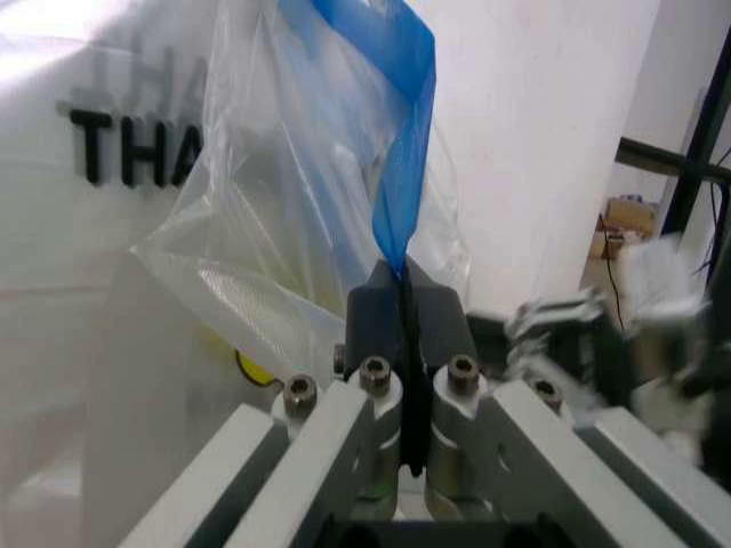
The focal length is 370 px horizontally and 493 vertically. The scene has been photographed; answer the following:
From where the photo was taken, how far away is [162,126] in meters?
0.225

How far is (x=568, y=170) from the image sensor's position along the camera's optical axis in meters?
0.479

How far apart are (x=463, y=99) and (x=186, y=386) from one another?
0.313 meters

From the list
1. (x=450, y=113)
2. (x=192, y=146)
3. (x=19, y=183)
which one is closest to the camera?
(x=19, y=183)

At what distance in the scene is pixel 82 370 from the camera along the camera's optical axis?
0.767 ft

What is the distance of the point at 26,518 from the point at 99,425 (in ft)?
0.185

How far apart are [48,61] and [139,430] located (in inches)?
7.11

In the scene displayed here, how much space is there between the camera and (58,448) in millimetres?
236

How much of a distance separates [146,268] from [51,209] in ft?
0.179

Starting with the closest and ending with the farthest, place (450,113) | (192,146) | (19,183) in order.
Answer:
(19,183), (192,146), (450,113)

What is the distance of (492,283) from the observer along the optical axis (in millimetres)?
456

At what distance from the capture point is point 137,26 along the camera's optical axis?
0.205 m

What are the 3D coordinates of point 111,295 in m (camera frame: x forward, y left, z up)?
(0.232, 0.160, -0.010)

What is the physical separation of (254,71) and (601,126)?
471 mm

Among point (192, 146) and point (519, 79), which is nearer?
point (192, 146)

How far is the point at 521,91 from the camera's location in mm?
401

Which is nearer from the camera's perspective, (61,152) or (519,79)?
(61,152)

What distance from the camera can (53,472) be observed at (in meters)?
0.237

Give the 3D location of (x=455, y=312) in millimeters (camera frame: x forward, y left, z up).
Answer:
(110, -27, -8)

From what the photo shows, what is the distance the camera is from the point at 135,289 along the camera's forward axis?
24.0 cm

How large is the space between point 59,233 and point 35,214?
0.042 feet

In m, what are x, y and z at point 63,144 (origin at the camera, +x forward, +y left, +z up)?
(0.197, 0.162, 0.053)

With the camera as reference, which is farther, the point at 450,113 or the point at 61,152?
the point at 450,113
